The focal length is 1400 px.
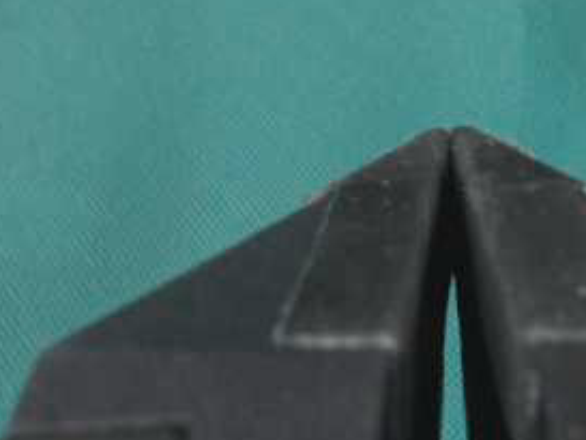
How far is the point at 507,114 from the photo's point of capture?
0.316 meters

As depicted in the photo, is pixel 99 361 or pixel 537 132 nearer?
pixel 99 361

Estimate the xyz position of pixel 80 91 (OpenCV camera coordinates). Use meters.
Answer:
(-0.047, -0.028, 0.311)

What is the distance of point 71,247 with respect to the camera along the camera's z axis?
0.293m

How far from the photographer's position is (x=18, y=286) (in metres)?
0.288

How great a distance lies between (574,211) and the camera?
0.358 ft

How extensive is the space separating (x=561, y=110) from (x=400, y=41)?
4.1 centimetres

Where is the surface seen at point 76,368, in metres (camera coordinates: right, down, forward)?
(-0.014, 0.010, 0.094)

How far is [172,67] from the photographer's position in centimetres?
31.5

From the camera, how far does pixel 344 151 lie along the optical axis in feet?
1.013

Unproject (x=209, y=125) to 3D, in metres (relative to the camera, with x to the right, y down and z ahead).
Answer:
(-0.018, -0.021, 0.309)

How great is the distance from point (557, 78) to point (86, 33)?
0.356 feet

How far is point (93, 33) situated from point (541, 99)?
10.4 cm

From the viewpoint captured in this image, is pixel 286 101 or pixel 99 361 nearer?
pixel 99 361

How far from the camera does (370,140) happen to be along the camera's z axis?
12.22 inches

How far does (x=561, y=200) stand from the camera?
112mm

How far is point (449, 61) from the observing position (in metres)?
0.322

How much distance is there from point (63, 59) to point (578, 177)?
11.8cm

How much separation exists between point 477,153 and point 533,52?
0.201m

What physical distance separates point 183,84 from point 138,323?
8.51 inches
